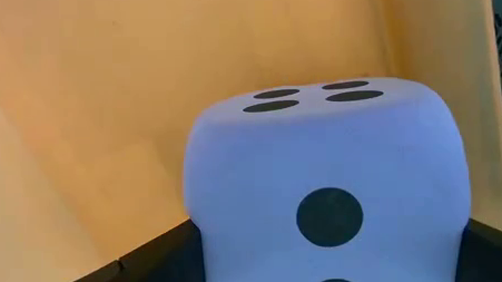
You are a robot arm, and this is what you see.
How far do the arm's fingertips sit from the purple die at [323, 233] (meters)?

Distance is 0.018 metres.

